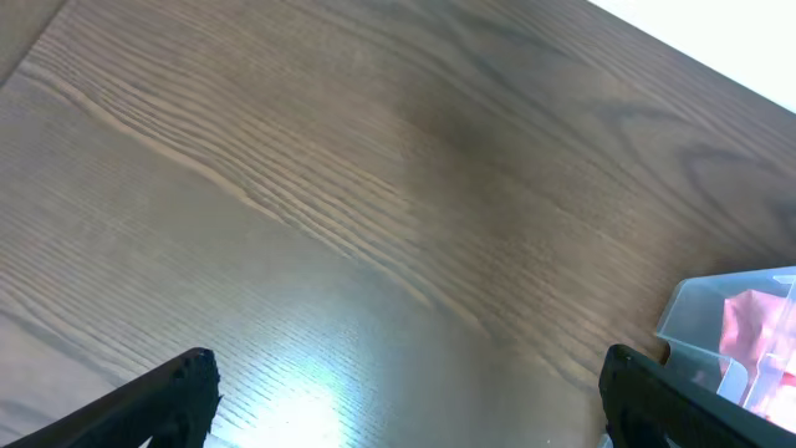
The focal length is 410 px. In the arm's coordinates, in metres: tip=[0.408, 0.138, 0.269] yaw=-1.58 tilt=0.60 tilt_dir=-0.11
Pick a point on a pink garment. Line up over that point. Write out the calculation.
Pink garment: pixel (753, 309)
Going straight down, the gripper lands at: (376, 304)
Offset right in the picture ≈ 0.305 m
Offset up in the picture ≈ 0.001 m
Picture right, in the arm's axes = (cos(yaw), sin(yaw)) = (cos(-1.58), sin(-1.58)) = (-0.009, -1.000)
Picture up, in the arm's axes = (-sin(yaw), cos(yaw)) = (1.000, -0.009)
Move = offset right × picture right + offset up × picture up = 0.305 × (-0.009, -1.000) + 0.001 × (1.000, -0.009) = (-0.002, -0.305) m
Target = tip + move = (0.408, 0.138) + (-0.002, -0.305) = (0.406, -0.167) m
Distance to move = √((-0.002)² + (-0.305)²) = 0.305 m
Lined up before the move (within 0.02 m)? 0.305 ≥ 0.02, so no
